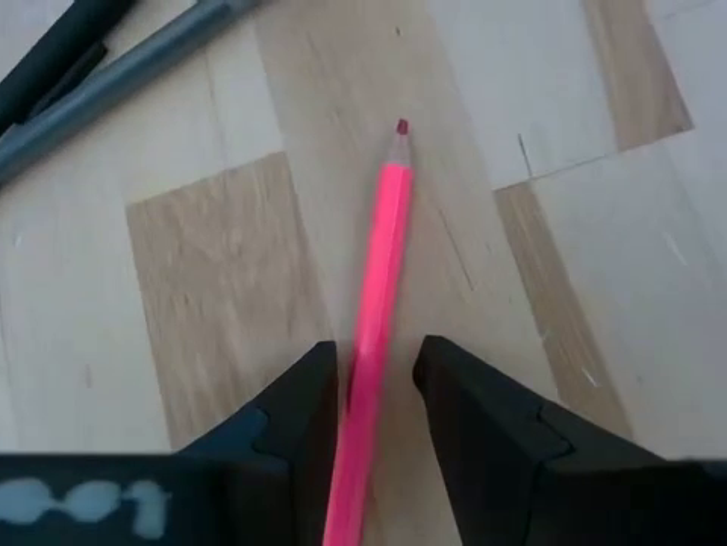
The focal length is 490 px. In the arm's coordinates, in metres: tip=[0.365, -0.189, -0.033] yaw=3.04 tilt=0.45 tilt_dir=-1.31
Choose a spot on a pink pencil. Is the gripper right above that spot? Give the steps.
Pink pencil: pixel (373, 305)
Spot straight below the gripper: (388, 364)
Gap right in the picture ≈ 0.000 m
Gap up in the picture ≈ 0.012 m
Picture right, in the arm's axes = (cos(yaw), sin(yaw)) = (cos(3.04), sin(3.04)) = (-0.995, 0.101)
Picture up, in the arm's axes = (-sin(yaw), cos(yaw)) = (-0.101, -0.995)
Move = gap right · picture right + gap up · picture up = 0.000 · (-0.995, 0.101) + 0.012 · (-0.101, -0.995) = (-0.001, -0.012) m
New position = tip + move = (0.365, -0.189) + (-0.001, -0.012) = (0.364, -0.201) m
Distance to move = √((-0.001)² + (-0.012)²) = 0.012 m
Lined up (within 0.02 m)? 0.012 < 0.02, so yes
